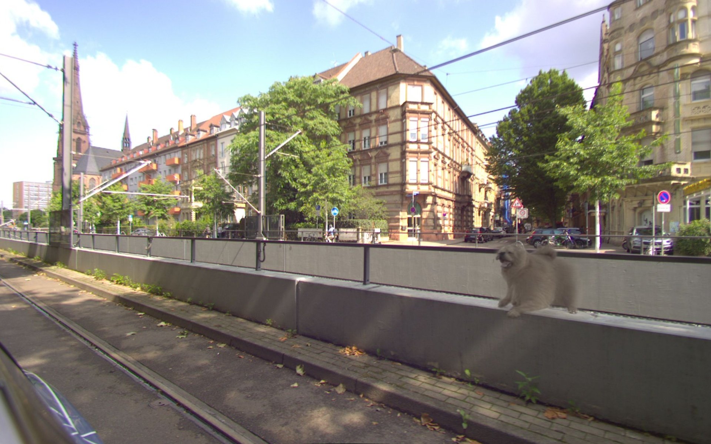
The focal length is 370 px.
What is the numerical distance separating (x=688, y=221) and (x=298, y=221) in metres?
30.6

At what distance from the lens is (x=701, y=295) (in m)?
7.91

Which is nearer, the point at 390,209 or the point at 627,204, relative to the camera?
the point at 627,204

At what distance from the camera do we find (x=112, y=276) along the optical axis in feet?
28.2

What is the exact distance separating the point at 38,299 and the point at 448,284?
10401 millimetres

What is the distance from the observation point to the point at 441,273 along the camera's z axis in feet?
38.8

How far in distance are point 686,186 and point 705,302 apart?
19.0 m

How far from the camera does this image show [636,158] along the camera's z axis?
15853mm

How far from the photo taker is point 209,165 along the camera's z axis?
59175 millimetres

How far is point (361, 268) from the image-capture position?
14.0 metres

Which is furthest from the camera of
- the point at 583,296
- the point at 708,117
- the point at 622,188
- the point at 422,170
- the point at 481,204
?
the point at 481,204

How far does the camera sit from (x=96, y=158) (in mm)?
13197

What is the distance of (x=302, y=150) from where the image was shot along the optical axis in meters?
33.7

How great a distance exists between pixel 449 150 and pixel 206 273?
31613mm

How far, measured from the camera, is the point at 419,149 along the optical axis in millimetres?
34668

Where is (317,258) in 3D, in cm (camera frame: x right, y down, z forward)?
(-135, 153, 1559)

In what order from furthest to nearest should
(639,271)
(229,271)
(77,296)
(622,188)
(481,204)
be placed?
(481,204)
(229,271)
(622,188)
(639,271)
(77,296)

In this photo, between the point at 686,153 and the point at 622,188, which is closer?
the point at 622,188

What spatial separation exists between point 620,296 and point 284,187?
28802mm

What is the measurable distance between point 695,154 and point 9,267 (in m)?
35.2

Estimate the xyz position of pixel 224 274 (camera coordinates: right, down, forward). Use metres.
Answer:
(-6.91, 2.90, 20.34)

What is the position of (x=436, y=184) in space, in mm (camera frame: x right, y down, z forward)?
(8932, -3723, 38381)

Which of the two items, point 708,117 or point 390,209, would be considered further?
point 390,209
